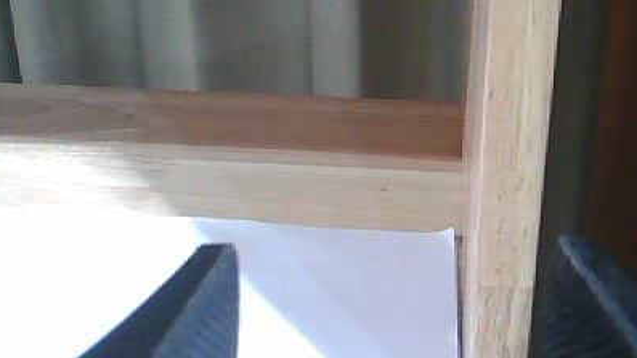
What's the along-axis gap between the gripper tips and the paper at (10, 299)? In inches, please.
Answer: 7.8 inches from the fingertips.
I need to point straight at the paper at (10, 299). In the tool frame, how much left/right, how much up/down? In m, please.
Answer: It's 0.165 metres left and 0.137 metres down in the gripper's frame.
